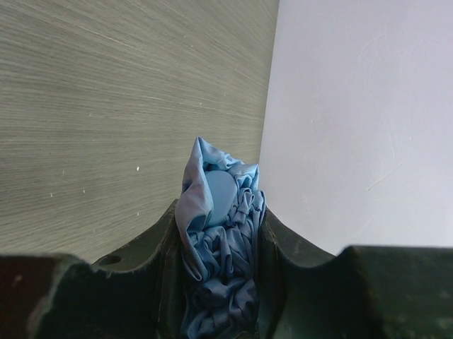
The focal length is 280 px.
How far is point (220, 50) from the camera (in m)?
0.501
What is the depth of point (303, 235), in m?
0.840
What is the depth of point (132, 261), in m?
0.067
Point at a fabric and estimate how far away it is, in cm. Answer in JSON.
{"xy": [219, 252], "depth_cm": 9.8}
